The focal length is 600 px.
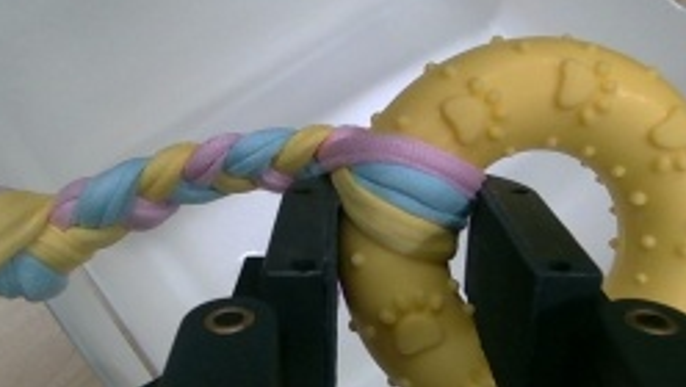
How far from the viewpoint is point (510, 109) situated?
0.271 feet

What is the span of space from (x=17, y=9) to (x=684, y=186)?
18.2 cm

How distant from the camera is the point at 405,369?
0.09 m

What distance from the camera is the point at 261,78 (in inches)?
11.92

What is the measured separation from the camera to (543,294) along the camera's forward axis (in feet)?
0.23

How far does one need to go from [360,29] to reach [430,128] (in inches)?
9.83

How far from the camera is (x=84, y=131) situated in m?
0.24

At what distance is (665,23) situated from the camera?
26.3 cm

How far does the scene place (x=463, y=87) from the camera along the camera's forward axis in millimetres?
83

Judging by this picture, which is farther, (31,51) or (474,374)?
(31,51)

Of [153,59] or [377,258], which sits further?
[153,59]

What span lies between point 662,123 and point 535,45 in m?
0.02

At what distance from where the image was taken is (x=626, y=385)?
6.0 cm

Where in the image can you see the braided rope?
(106, 194)

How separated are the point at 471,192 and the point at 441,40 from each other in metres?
0.26

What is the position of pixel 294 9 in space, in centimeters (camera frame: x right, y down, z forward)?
(-2.3, -8.8, 28.8)

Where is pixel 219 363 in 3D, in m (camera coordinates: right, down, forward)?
(-0.012, 0.017, 0.061)

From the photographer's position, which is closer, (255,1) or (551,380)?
(551,380)
